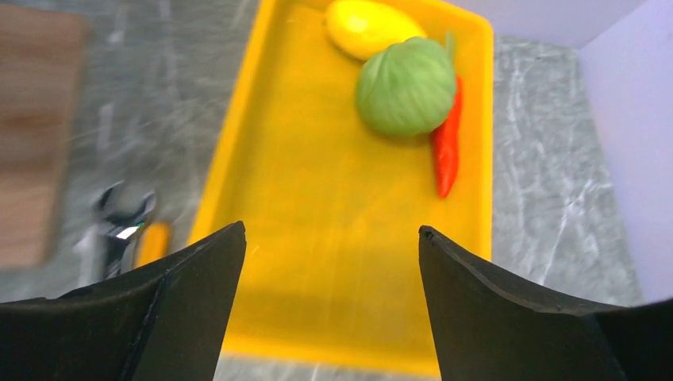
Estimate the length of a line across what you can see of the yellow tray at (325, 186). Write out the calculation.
Physical span ~ 24.9 cm
Edges: (212, 164), (491, 194)
Span in pixels = sqrt((491 - 212)**2 + (194 - 164)**2) = 281 px
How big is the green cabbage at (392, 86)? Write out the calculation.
Physical span ~ 9.1 cm
Edges: (357, 86), (455, 86)
Span in pixels = 455 - 357 = 98 px
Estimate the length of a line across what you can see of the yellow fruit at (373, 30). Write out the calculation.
Physical span ~ 10.4 cm
Edges: (327, 30), (423, 30)
Span in pixels = 423 - 327 = 96 px
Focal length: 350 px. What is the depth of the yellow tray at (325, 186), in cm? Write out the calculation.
Depth = focal length * physical span / span in pixels = 350 * 24.9 / 281 = 31.0 cm
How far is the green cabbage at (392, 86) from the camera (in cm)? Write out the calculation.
Depth = focal length * physical span / span in pixels = 350 * 9.1 / 98 = 32.5 cm
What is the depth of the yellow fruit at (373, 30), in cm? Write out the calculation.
Depth = focal length * physical span / span in pixels = 350 * 10.4 / 96 = 37.9 cm
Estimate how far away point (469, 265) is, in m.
0.096
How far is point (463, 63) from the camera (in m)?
0.392
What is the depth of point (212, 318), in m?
0.112
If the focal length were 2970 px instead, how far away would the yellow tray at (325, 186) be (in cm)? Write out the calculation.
Depth = focal length * physical span / span in pixels = 2970 * 24.9 / 281 = 263.2 cm
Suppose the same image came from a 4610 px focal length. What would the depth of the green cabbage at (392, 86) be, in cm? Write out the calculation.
Depth = focal length * physical span / span in pixels = 4610 * 9.1 / 98 = 428.1 cm
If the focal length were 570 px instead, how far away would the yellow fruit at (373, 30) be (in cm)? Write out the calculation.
Depth = focal length * physical span / span in pixels = 570 * 10.4 / 96 = 61.8 cm
